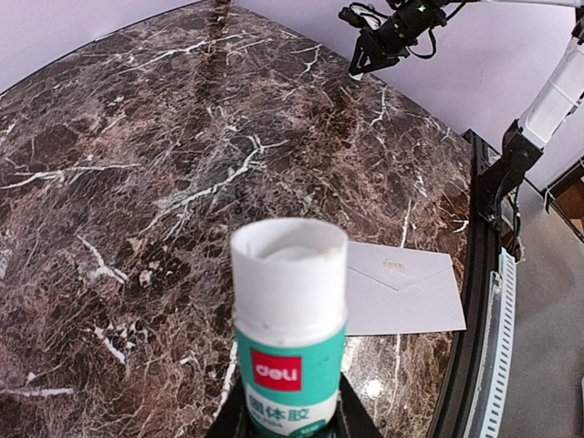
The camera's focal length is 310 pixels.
Tell me the distance from the viewpoint to the surface at column 452, row 348. I need it in cm. Digits only.
32.1
I want to know how far the surface at column 23, row 311 is from the camera. I need it in cm. Digits only.
20.3
What's the distance from my viewpoint to the surface at column 227, row 377 (cm)? Digits only.
24.1
